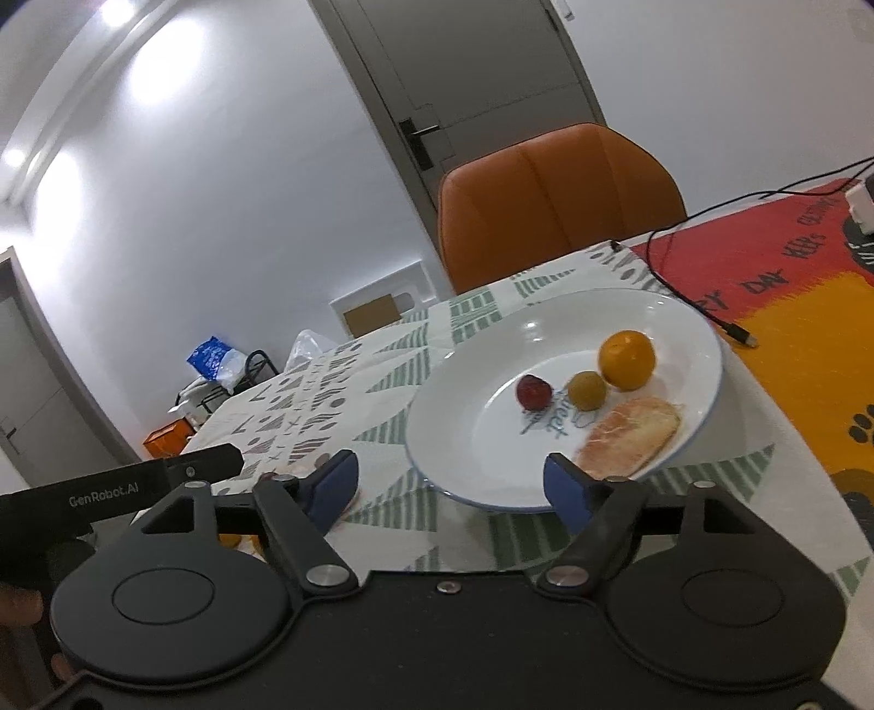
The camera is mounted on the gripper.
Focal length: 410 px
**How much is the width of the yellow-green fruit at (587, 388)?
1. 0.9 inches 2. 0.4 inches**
1.

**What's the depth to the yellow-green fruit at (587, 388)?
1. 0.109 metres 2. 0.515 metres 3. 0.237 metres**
3.

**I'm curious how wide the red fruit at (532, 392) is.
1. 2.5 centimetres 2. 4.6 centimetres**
1.

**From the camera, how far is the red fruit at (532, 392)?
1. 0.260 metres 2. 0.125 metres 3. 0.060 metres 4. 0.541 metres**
1.

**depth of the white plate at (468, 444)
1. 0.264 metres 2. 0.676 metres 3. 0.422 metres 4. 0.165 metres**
1.

